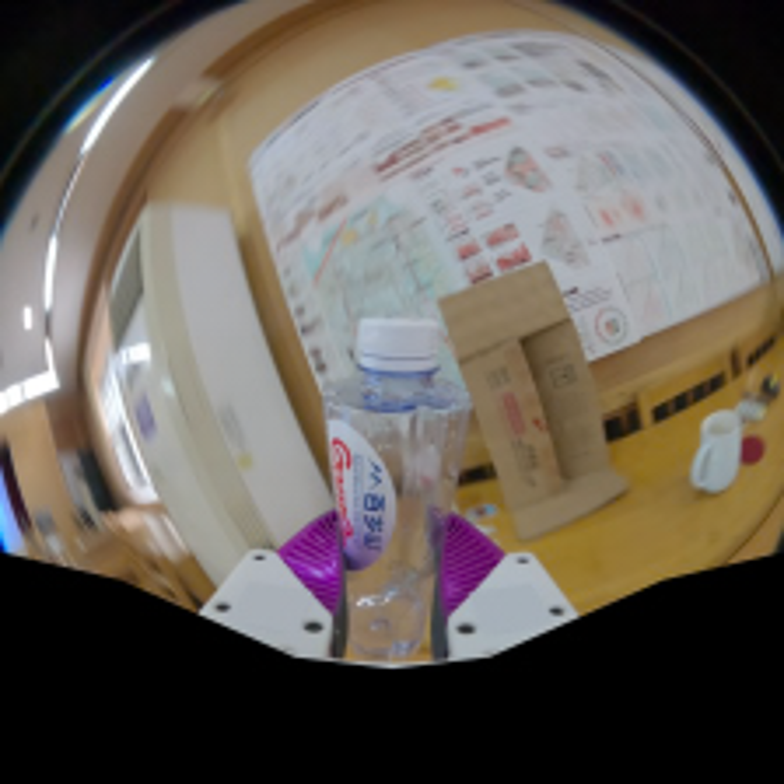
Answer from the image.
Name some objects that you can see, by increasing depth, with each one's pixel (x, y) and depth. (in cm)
brown cardboard box: [516, 341], 45.4 cm
white air conditioner: [222, 442], 64.8 cm

